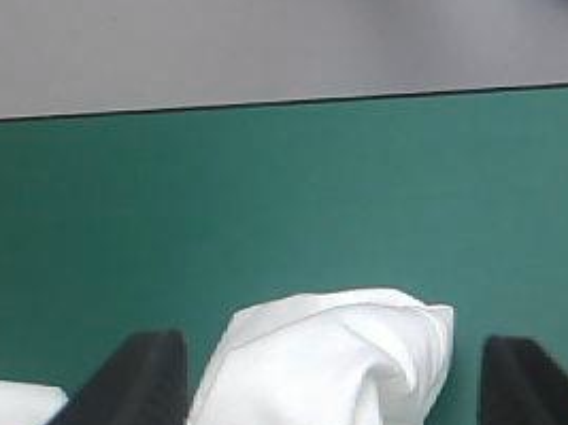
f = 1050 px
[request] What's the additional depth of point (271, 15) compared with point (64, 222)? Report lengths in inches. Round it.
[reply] 40 inches.
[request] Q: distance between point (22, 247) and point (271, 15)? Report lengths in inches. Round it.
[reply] 42 inches.
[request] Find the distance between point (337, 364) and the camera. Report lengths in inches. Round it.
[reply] 14 inches.
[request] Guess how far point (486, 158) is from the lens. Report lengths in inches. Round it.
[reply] 18 inches.
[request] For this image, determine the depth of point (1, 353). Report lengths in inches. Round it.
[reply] 18 inches.
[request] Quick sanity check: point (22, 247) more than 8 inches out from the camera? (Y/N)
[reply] Y.
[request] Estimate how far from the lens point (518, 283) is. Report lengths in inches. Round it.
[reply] 17 inches.
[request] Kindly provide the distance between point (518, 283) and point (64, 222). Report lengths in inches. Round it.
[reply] 8 inches.
